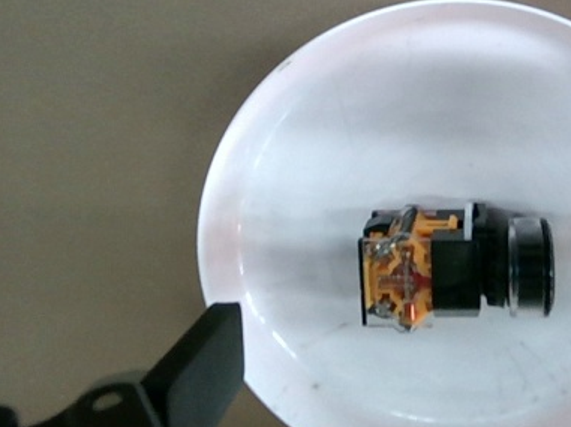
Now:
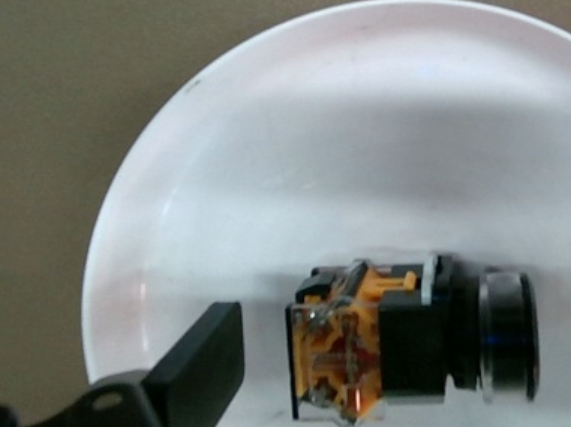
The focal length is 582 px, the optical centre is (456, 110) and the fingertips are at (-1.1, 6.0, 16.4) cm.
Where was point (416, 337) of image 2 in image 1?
[459, 265]
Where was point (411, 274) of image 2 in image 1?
[453, 217]
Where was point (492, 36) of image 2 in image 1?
[523, 28]
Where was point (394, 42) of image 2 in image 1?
[443, 31]
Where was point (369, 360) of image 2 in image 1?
[422, 281]
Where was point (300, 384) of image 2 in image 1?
[368, 298]
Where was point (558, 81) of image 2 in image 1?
out of view
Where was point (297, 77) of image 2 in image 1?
[363, 57]
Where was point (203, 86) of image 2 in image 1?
[290, 66]
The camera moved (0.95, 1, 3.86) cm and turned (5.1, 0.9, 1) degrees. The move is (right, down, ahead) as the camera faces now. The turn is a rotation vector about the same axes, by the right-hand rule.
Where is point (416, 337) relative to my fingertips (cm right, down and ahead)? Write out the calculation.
Match in image 1: (459, 265)
Lens distortion: small
Corrected for the turn = (459, 265) rotated by (-5.1, -0.9, -1) degrees = (453, 322)
Parallax in x = 453 - 416 = 37 px
Pixels from centre = 453 - 456 = -3 px
Depth = (focal length * move right - pixels from centre * move ahead) / parallax = (582 * 0.95 - (-3) * 3.86) / 37 = (552.9 - (-11.58)) / 37 = 564.48 / 37 = 15.3 cm
Right of the camera = (x - centre x) * depth / focal length = (416 - 456) * 15.3 / 582 = -1.1 cm
Down from the camera = (y - centre y) * depth / focal length = (337 - 110) * 15.3 / 582 = 6.0 cm
Offset = (right, down, depth) - fingertips = (-1.1, 6.0, 15.3) - (-1.1, 6.0, 16.4) = (0.0, 0.0, -1.1) cm
Between the fingers? yes
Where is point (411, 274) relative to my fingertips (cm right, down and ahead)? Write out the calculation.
Match in image 1: (453, 217)
Lens distortion: small
Corrected for the turn = (453, 217) rotated by (-5.1, -0.9, -1) degrees = (446, 272)
Parallax in x = 446 - 411 = 35 px
Pixels from centre = 446 - 456 = -10 px
Depth = (focal length * move right - pixels from centre * move ahead) / parallax = (582 * 0.95 - (-10) * 3.86) / 35 = (552.9 - (-38.6)) / 35 = 591.5 / 35 = 16.9 cm
Right of the camera = (x - centre x) * depth / focal length = (411 - 456) * 16.9 / 582 = -1.3 cm
Down from the camera = (y - centre y) * depth / focal length = (274 - 110) * 16.9 / 582 = 4.8 cm
Offset = (right, down, depth) - fingertips = (-1.3, 4.8, 16.9) - (-1.1, 6.0, 16.4) = (-0.2, -1.2, 0.5) cm
Between the fingers? maybe
